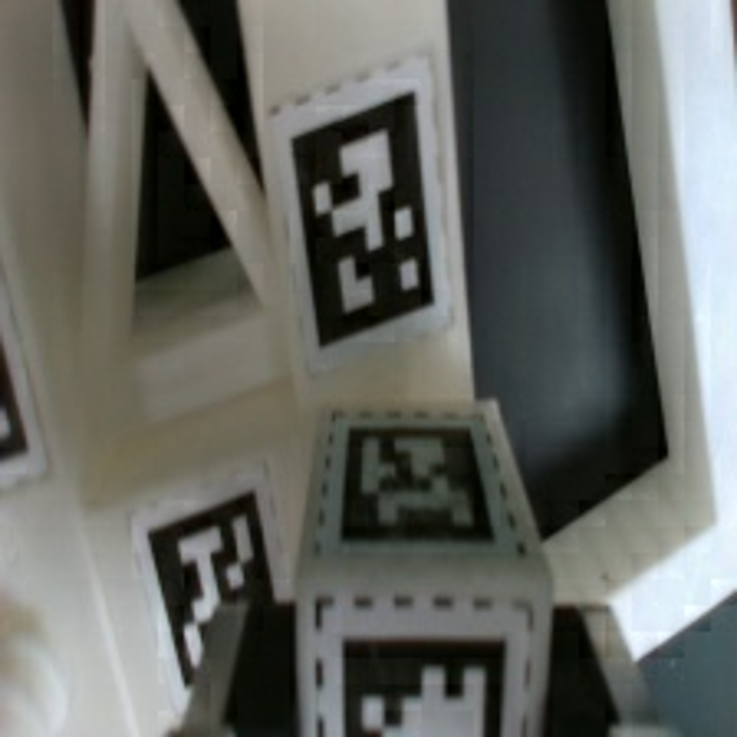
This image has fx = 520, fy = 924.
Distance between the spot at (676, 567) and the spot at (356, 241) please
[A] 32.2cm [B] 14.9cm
[B] 14.9cm

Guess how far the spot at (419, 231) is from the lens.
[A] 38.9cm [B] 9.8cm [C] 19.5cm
[B] 9.8cm

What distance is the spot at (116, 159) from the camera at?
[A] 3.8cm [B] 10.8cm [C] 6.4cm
[B] 10.8cm

